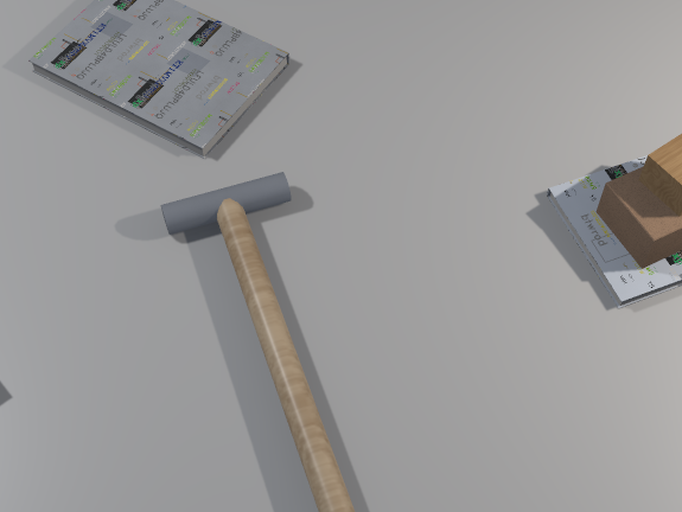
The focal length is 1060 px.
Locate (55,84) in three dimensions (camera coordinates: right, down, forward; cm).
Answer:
(-27.5, -16.5, 102.0)

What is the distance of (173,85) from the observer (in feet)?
3.273

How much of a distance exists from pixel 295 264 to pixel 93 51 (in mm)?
311

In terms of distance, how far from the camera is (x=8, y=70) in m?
1.031

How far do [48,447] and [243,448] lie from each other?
15.0 centimetres

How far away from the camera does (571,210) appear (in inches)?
36.24

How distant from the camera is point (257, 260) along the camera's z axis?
34.60 inches

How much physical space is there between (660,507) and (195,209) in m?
0.443

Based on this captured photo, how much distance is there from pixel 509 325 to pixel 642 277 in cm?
12.0

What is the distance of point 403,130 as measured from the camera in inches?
38.84

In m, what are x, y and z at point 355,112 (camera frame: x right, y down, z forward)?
(0.013, -0.136, 1.000)

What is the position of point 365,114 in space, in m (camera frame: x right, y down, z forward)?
(0.023, -0.134, 0.998)

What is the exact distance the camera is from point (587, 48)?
3.430 feet

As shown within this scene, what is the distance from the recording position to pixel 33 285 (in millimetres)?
893

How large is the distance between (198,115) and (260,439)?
0.323 meters

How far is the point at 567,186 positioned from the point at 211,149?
0.323 meters

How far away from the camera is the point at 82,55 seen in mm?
1020

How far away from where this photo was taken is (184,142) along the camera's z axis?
3.182ft
